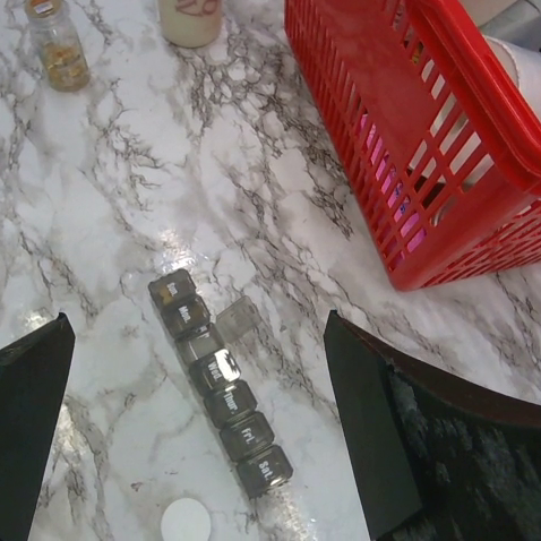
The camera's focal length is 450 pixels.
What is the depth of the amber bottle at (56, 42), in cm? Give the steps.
True size ≈ 4.8 cm
Edges: (36, 49), (77, 35)
Size in the image = √((77 − 36)² + (49 − 35)²) = 43 px
Distance from the camera = focal length × true size / size in the image = 450 × 4.8 / 43 = 50.2 cm
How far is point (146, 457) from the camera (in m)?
0.366
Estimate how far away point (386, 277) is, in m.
0.433
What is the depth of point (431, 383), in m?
0.089
